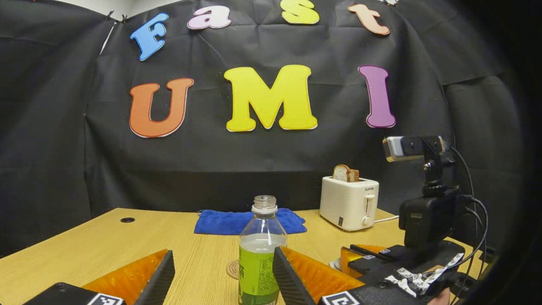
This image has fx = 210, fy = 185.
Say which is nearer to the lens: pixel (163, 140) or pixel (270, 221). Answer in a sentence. Pixel (270, 221) is nearer.
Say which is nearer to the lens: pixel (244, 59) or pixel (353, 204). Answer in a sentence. Pixel (353, 204) is nearer.
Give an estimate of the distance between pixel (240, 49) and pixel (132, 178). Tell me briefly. About 29.9 inches apart.
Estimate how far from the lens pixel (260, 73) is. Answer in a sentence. That's 28.9 inches.
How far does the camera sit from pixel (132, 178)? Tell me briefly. Depth: 26.5 inches.
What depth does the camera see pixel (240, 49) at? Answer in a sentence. I'd say 29.3 inches.
